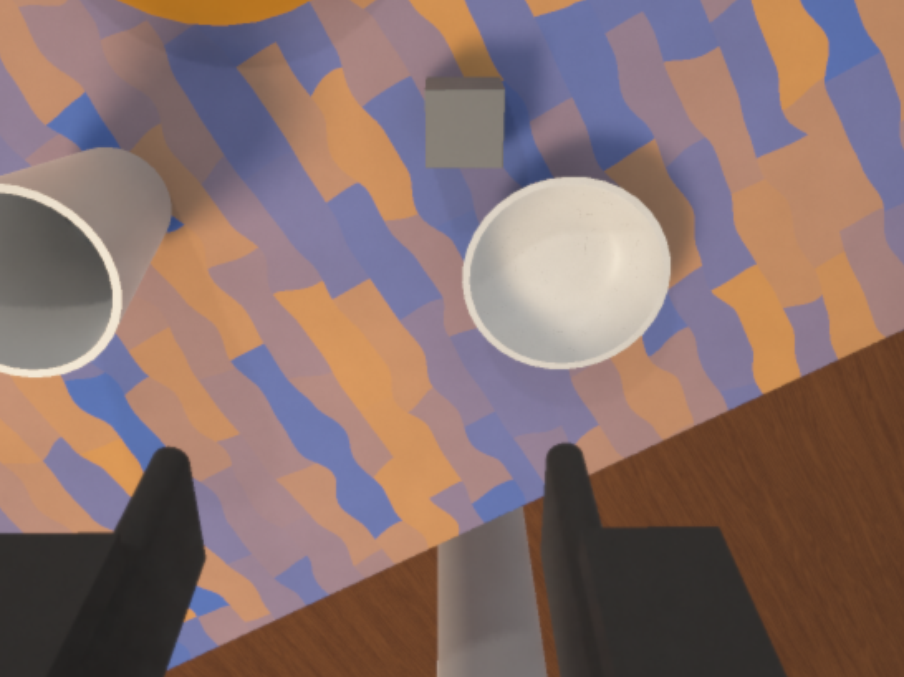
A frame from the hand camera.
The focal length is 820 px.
Question: how far is the cup seen at (37, 262) off the gripper centerline, left or right?
a: 15.2 cm left b: 15.2 cm right
Answer: a

Question: How far across, left or right, is the cube seen at (464, 123) from the jaws, in centimetres?
Answer: 2.0 cm right

Question: In this image, how far are the gripper's fingertips from the bowl seen at (567, 272)?
a: 12.1 cm b: 17.8 cm c: 26.2 cm d: 8.2 cm
Answer: c

Question: Report the depth value at the cube seen at (464, 123).
a: 14.4 cm b: 31.4 cm
Answer: b

